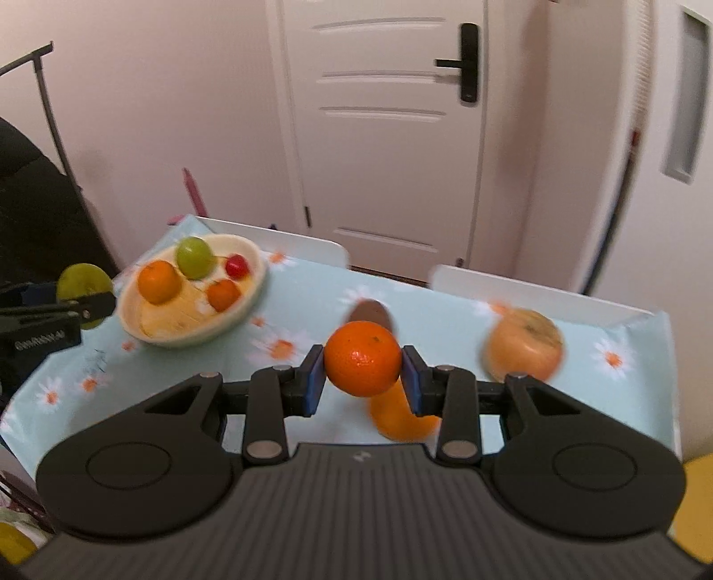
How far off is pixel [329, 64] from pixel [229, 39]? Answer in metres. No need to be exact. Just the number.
0.39
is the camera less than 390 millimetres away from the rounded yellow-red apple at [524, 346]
yes
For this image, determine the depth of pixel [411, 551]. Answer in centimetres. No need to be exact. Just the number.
3
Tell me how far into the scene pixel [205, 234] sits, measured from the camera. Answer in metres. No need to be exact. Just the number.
0.47
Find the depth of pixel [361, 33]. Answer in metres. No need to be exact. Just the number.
0.94
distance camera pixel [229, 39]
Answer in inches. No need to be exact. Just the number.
34
